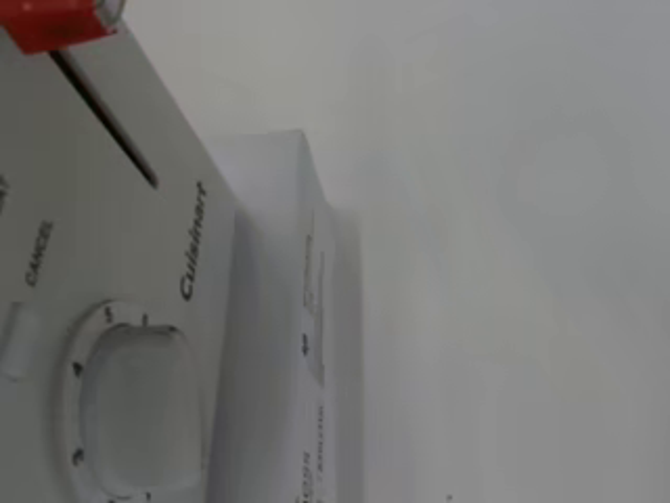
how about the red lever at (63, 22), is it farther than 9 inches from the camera Nope
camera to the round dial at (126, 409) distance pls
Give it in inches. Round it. 5 inches
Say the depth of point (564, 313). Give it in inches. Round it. 11 inches
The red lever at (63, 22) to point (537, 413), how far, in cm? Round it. 22 centimeters
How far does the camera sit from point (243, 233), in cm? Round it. 25 centimeters
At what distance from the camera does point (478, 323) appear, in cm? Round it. 28 centimeters
